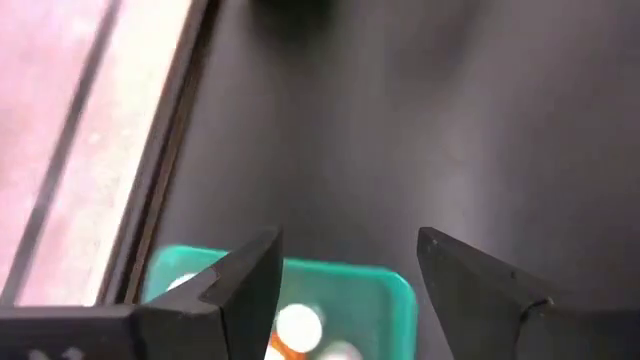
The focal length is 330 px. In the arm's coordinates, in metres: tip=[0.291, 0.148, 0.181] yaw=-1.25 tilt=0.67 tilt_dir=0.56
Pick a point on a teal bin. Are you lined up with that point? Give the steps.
Teal bin: at (363, 296)
Spot straight below the gripper: (373, 265)
Offset right in the picture ≈ -0.009 m
Offset up in the picture ≈ -0.024 m
Picture right, in the arm's axes = (cos(yaw), sin(yaw)) = (cos(-1.25), sin(-1.25)) = (0.315, -0.949)
Picture up, in the arm's axes = (-sin(yaw), cos(yaw)) = (0.949, 0.315)
Move = offset right × picture right + offset up × picture up = -0.009 × (0.315, -0.949) + (-0.024) × (0.949, 0.315) = (-0.026, 0.001) m
New position = tip + move = (0.291, 0.148) + (-0.026, 0.001) = (0.265, 0.149) m
Distance to move = √((-0.026)² + 0.001²) = 0.026 m
Lined up (within 0.02 m)? 0.026 ≥ 0.02, so no
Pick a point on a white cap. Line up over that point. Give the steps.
White cap: at (298, 321)
Spot straight below the gripper: (373, 265)
Offset right in the picture ≈ -0.047 m
Offset up in the picture ≈ -0.038 m
Picture right, in the arm's axes = (cos(yaw), sin(yaw)) = (cos(-1.25), sin(-1.25)) = (0.315, -0.949)
Picture up, in the arm's axes = (-sin(yaw), cos(yaw)) = (0.949, 0.315)
Move = offset right × picture right + offset up × picture up = -0.047 × (0.315, -0.949) + (-0.038) × (0.949, 0.315) = (-0.051, 0.033) m
New position = tip + move = (0.291, 0.148) + (-0.051, 0.033) = (0.240, 0.181) m
Distance to move = √((-0.051)² + 0.033²) = 0.061 m
Lined up before moving (within 0.02 m)? 0.061 ≥ 0.02, so no
